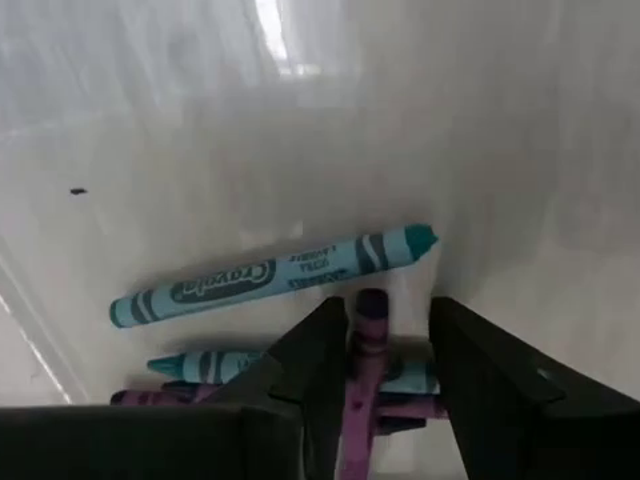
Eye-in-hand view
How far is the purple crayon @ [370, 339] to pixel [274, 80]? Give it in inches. The purple crayon @ [370, 339] and pixel [274, 80] are 2.3 in apart.
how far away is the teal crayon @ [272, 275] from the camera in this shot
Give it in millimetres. The camera is separated from the teal crayon @ [272, 275] by 97 mm.
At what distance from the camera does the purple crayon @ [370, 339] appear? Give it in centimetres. The camera is separated from the purple crayon @ [370, 339] by 9.8 cm.
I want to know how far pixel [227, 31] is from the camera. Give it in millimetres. From the viewpoint of this photo, pixel [227, 31] is 79 mm away.
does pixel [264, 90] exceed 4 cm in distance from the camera yes
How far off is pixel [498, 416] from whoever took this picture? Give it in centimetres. In camera coordinates, pixel [498, 416] has a depth of 6.7 cm.
